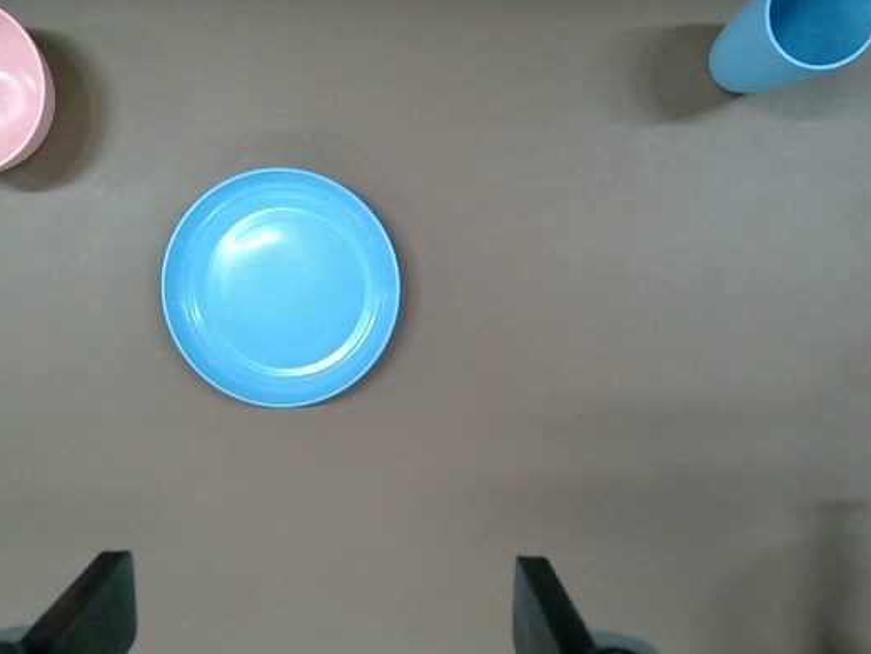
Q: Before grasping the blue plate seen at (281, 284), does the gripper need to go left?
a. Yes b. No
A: a.
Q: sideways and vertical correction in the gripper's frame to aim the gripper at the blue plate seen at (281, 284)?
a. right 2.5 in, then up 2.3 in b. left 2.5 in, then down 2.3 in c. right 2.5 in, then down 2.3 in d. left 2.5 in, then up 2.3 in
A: d.
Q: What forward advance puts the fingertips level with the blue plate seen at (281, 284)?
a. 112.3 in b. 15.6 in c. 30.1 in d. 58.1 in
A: b.
